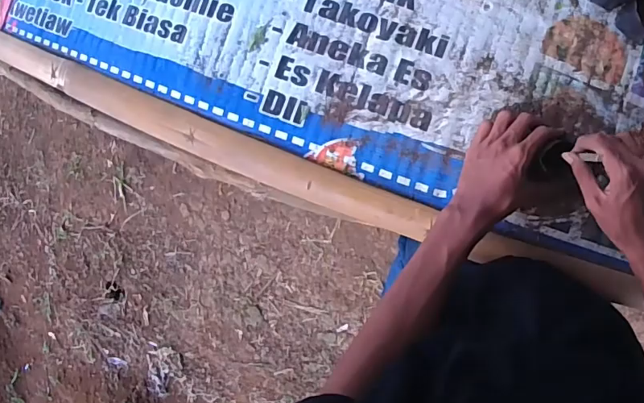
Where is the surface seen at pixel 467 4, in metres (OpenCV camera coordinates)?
(0.170, -0.242, 0.552)

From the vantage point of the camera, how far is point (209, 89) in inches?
24.83

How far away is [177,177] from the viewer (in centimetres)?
152.3

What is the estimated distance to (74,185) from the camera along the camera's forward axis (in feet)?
5.32

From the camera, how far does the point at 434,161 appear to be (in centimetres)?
57.9

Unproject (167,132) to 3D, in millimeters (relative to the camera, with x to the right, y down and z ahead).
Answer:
(-216, -87, 649)

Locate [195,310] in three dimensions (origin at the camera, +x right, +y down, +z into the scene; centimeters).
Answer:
(-42.5, 34.6, 154.9)

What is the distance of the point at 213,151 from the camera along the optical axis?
0.64m

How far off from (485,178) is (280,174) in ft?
0.85

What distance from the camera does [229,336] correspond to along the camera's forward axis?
5.062 ft

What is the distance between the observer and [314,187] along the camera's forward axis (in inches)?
24.16

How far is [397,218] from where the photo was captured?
1.944 ft

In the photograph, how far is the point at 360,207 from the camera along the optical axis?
23.69 inches

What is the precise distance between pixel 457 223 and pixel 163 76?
435 mm

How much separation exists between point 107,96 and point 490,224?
0.55m
